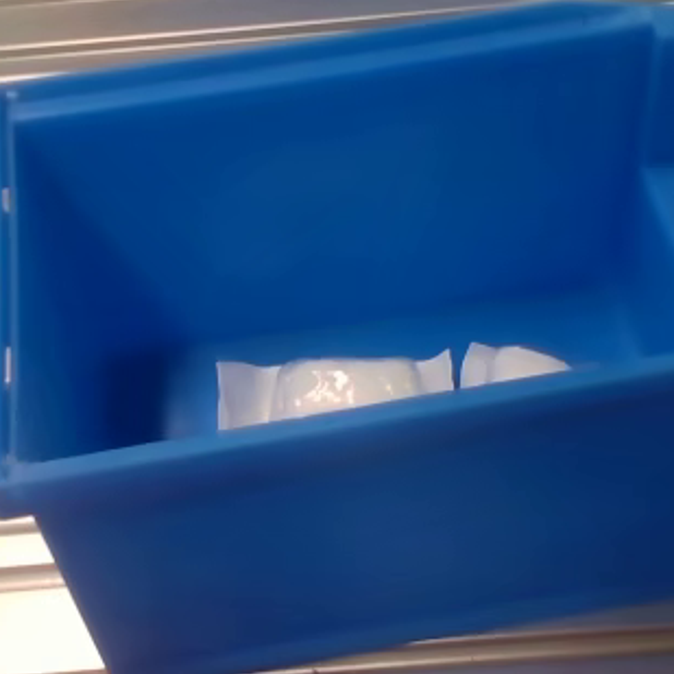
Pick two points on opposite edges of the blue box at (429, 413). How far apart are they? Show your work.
Actual span ≈ 18.9 cm
Edge pixels: (373, 33), (462, 633)
Span in pixels = √((462 - 373)² + (633 - 33)²) = 607 px
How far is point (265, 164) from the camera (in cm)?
43.6
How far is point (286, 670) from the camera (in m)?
0.416
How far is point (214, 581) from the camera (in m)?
0.368
